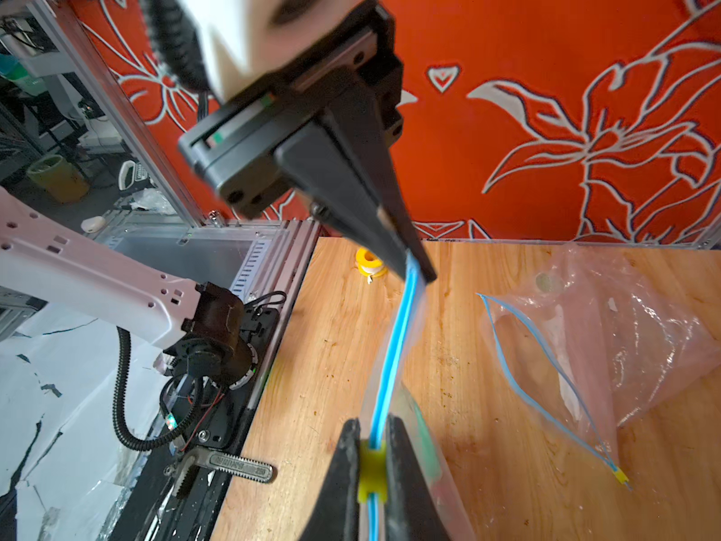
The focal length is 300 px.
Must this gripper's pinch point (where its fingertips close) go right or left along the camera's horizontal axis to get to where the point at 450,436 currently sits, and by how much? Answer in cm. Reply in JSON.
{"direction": "right", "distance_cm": 10.8}

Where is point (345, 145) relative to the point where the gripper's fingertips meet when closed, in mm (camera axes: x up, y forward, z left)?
(95, 25, 11)

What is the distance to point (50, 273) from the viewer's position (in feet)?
0.865

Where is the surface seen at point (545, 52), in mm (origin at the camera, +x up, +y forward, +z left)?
(262, 374, -239)

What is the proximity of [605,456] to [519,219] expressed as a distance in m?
0.373

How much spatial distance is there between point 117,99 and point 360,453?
0.682 meters

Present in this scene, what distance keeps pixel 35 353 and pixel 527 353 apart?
0.814m

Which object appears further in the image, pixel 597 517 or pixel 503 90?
pixel 503 90

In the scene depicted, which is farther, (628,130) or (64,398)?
(64,398)

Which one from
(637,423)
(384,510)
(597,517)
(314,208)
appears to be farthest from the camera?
(637,423)

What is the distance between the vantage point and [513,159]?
0.488m

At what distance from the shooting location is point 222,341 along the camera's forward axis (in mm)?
363

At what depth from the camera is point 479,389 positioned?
40.2 centimetres

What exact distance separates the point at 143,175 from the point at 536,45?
3.135 feet

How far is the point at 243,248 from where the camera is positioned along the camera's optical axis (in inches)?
25.44

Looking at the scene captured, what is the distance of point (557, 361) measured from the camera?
15.71 inches

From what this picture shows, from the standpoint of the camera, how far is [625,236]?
1.827 feet

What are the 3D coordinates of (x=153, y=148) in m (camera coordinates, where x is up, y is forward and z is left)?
(0.219, 0.596, 0.398)

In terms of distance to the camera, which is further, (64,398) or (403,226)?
(64,398)

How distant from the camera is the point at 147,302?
314 millimetres

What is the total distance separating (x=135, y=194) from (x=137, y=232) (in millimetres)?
154

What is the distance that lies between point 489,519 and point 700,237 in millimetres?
605

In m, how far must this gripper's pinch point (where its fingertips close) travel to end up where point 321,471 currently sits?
0.338

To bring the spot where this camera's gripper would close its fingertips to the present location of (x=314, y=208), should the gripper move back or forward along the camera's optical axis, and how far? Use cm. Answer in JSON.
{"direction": "forward", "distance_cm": 5.8}

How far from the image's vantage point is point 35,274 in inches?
10.21

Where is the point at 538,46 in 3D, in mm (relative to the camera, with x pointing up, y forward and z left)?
(267, 371, -228)

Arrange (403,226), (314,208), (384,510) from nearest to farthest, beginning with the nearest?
(384,510), (403,226), (314,208)
